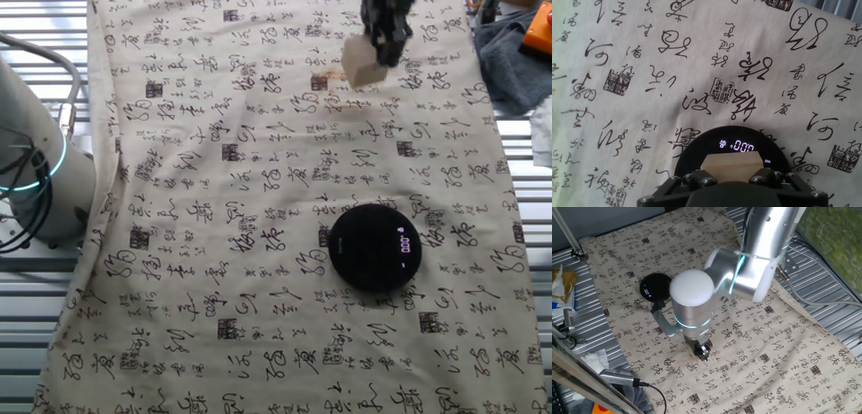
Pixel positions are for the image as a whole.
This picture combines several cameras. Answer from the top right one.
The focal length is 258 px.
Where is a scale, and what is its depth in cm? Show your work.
Position in the image: (702, 145)
Endpoints: (681, 152), (780, 149)
Apparent span = sqrt((780 - 681)^2 + (152 - 149)^2) = 99 px
Actual span ≈ 12.1 cm
Depth = focal length * actual span / apparent span = 258 * 12.1 / 99 = 31.5 cm
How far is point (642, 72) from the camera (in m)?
0.337
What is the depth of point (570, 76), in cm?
34.5
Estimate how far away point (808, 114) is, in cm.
32.8
